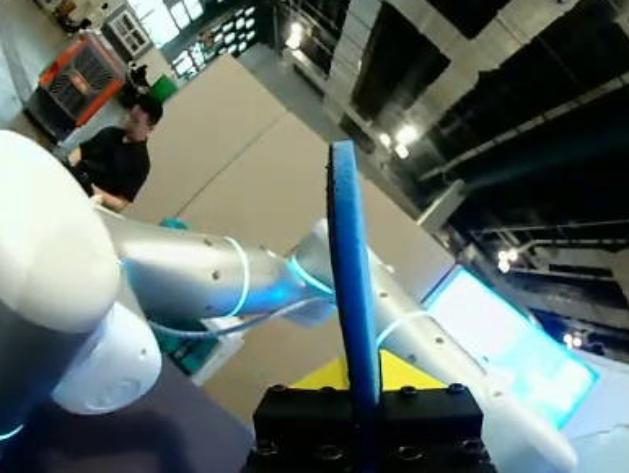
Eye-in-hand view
What is the depth value of pixel (598,43)?
[A] 4.26 metres [B] 12.20 metres [C] 2.51 metres [D] 7.21 metres
C
What's the distance to pixel (541,12) from the camera position?
[A] 2.80 metres [B] 1.96 metres
A
Is pixel (274,225) nearer the camera than pixel (463,207) is?
[A] No [B] Yes
B
